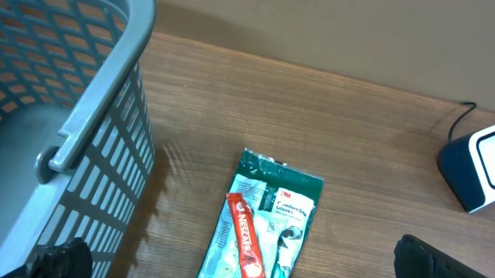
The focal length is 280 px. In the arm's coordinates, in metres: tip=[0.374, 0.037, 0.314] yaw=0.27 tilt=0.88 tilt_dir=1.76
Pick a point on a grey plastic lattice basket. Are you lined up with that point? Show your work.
Grey plastic lattice basket: at (84, 112)
Where the gripper would land if lowered vertically: (226, 271)
Error right in the image ≈ -0.095 m
Error up in the image ≈ 0.082 m
Image right, in the arm's axes = (cos(yaw), sin(yaw)) = (cos(0.27), sin(0.27)) = (0.964, 0.267)
Image up, in the arm's axes = (-sin(yaw), cos(yaw)) = (-0.267, 0.964)
Move = error right × image right + error up × image up = -0.095 × (0.964, 0.267) + 0.082 × (-0.267, 0.964) = (-0.113, 0.054) m
Goal = tip + move = (0.374, 0.037) + (-0.113, 0.054) = (0.261, 0.091) m
Distance to move = √((-0.113)² + 0.054²) = 0.125 m
Lined up (within 0.02 m)? 0.125 ≥ 0.02, so no
